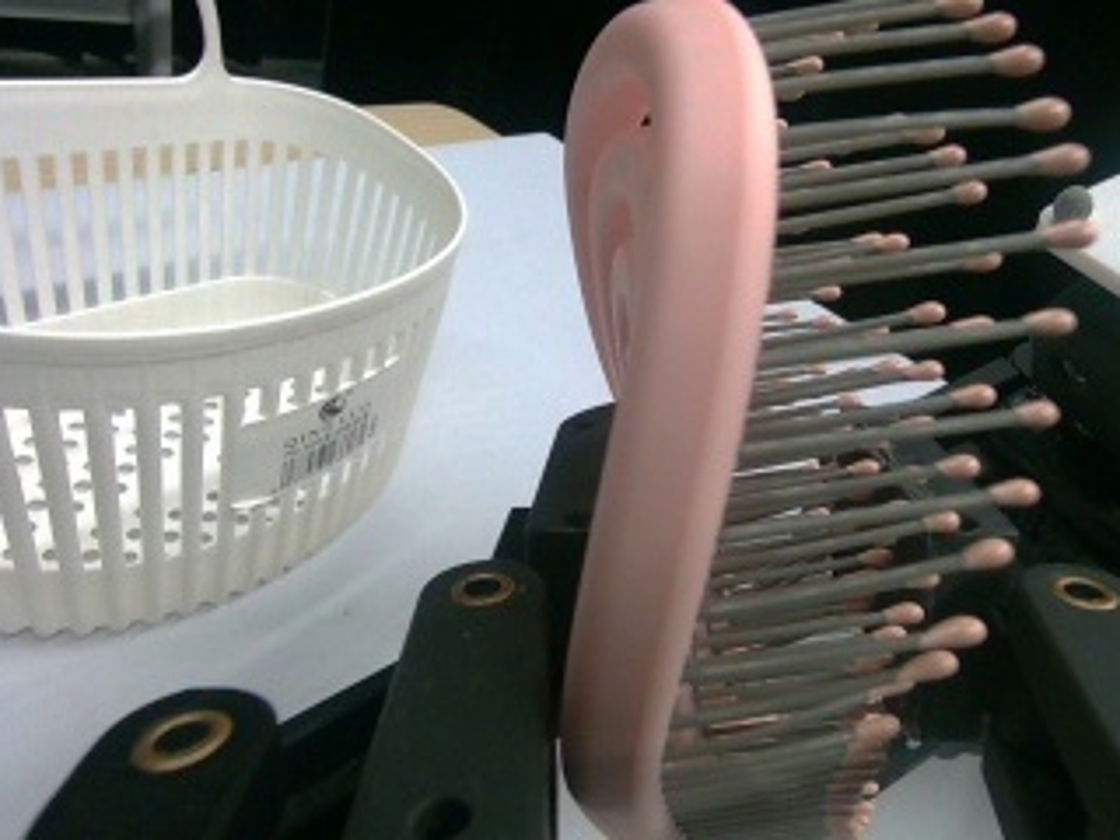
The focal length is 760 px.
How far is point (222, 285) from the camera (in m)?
0.269
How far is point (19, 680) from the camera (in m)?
0.181
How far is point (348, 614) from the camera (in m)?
0.226
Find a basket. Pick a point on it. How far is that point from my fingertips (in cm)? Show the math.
Where the fingertips would meet: pixel (733, 470), depth ≈ 11.4 cm
Basket: pixel (197, 232), depth ≈ 25.2 cm
Ahead = object depth - fingertip depth = 25.2 - 11.4 = 13.8 cm
Right of the fingertips ≈ -16.7 cm
Down from the fingertips ≈ -7.0 cm
Total distance = √(ahead² + right² + down²) = √(13.8² + (-16.7)² + (-7.0)²) = 22.8 cm
